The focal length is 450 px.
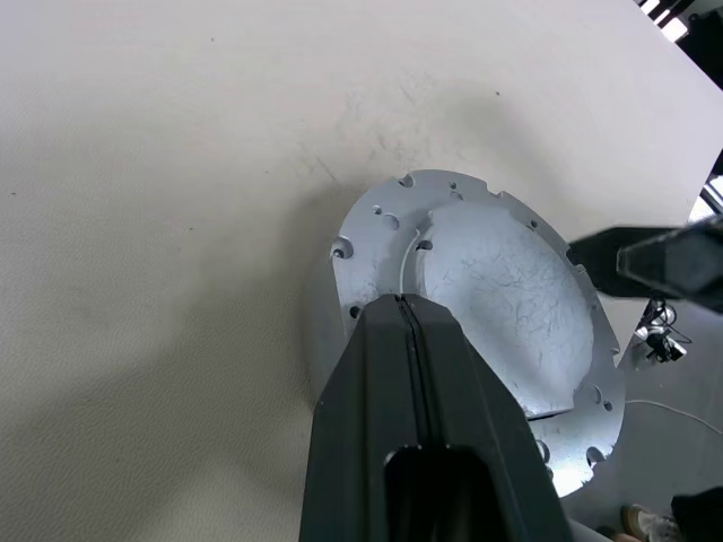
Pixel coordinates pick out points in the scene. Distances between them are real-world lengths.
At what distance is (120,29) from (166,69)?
0.065 ft

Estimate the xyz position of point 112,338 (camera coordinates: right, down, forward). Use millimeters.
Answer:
(-62, 16, 110)

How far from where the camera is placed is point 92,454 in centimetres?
9.8

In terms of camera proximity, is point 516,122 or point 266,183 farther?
point 516,122

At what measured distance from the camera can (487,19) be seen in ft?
0.938

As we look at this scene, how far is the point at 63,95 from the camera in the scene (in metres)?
0.131

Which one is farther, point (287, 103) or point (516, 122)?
point (516, 122)

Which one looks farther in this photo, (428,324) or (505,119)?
(505,119)

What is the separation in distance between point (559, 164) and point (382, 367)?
223 millimetres

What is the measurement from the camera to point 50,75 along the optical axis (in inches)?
5.18

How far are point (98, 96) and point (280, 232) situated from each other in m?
0.069

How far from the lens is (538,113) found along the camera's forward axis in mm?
262

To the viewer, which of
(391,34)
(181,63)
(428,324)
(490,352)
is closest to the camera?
(428,324)

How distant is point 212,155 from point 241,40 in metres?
0.061

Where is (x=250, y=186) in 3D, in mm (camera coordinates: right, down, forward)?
(-37, -29, 147)

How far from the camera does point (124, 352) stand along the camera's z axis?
0.110 m

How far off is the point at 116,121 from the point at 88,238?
0.137ft

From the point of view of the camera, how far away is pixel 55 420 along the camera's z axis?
98mm

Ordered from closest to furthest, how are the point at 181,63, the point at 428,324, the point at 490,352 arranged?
the point at 428,324
the point at 490,352
the point at 181,63

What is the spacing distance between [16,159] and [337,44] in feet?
0.455

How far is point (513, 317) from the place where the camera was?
12.1cm

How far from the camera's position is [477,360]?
73 millimetres

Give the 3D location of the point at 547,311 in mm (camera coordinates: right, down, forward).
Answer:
(52, 10, 126)
